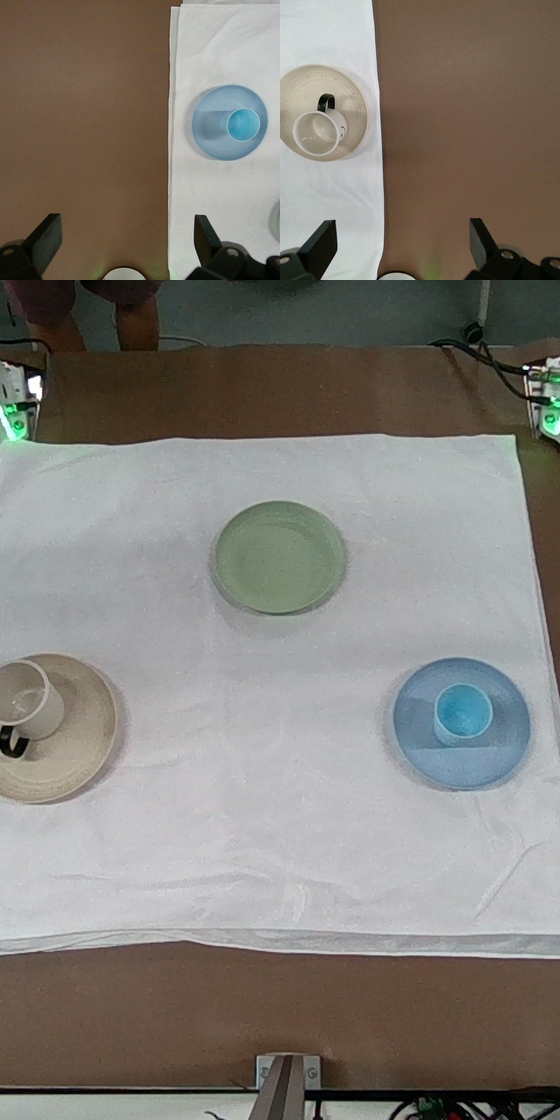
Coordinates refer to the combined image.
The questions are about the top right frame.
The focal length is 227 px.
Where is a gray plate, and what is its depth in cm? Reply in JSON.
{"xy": [293, 96], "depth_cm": 52.9}
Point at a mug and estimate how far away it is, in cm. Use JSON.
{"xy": [318, 136], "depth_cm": 55.3}
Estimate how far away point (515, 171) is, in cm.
57.8
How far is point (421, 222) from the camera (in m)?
0.618
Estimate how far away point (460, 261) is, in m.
0.649
